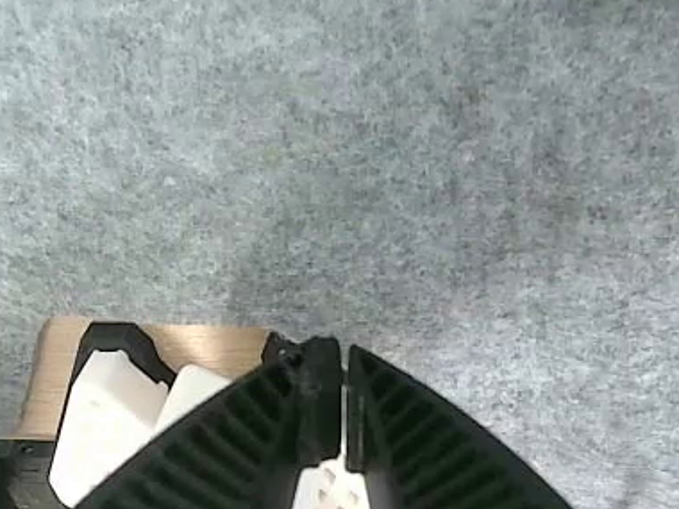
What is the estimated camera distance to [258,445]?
0.108 meters

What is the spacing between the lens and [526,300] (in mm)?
199

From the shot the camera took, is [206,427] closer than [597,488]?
Yes

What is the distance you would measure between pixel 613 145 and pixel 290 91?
0.071 meters

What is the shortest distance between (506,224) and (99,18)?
0.331 ft

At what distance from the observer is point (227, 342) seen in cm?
23.2

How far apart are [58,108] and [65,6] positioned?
2.5 centimetres

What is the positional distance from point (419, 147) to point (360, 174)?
0.050ft

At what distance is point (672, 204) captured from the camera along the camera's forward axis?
0.174 m

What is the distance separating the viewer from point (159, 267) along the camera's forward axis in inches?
8.27

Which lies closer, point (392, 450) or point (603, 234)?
point (392, 450)

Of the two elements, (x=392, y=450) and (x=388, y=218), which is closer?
(x=392, y=450)

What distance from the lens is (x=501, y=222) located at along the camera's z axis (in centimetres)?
18.7

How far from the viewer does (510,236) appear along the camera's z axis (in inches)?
7.44

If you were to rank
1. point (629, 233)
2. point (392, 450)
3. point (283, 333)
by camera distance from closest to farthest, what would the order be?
point (392, 450), point (629, 233), point (283, 333)

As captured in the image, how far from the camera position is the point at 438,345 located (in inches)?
8.31

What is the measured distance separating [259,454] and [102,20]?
11.0cm

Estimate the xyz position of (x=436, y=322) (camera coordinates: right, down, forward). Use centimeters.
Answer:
(2.5, 1.8, 20.7)

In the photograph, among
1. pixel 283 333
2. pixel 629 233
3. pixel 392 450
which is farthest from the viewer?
pixel 283 333

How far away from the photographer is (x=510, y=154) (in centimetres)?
17.6

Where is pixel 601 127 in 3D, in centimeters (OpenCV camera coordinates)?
(5.5, -2.7, 16.7)

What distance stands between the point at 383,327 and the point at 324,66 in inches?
2.85

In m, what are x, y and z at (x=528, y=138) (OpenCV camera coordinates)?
(0.041, -0.025, 0.173)
